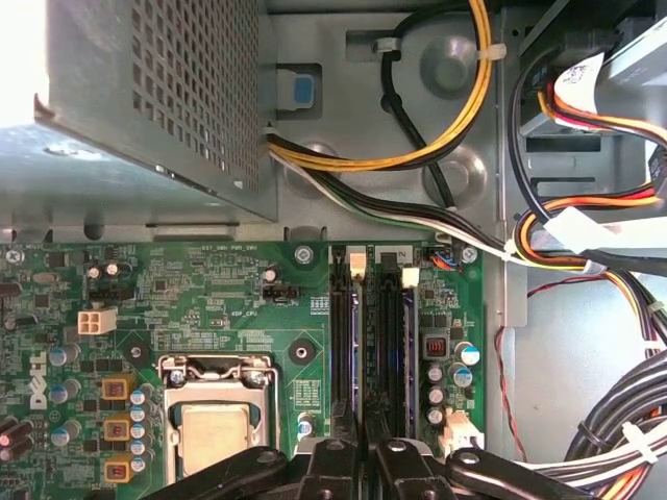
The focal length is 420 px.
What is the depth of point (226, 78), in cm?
11.3
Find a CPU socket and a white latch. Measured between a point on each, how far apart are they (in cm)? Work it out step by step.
CPU socket: pixel (214, 418), depth: about 17.9 cm
White latch: pixel (354, 255), depth: about 16.6 cm
Difference in the image plane: about 9.3 cm
Depth difference = 17.9 - 16.6 = 1.3 cm
Total distance = sqrt(difference in the image plane^2 + depth difference^2) = sqrt(9.3^2 + 1.3^2) = 9.4 cm
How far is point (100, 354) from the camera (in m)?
0.186
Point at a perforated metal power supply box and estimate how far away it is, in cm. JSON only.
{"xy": [157, 94], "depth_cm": 7.0}
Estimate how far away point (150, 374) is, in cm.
18.5
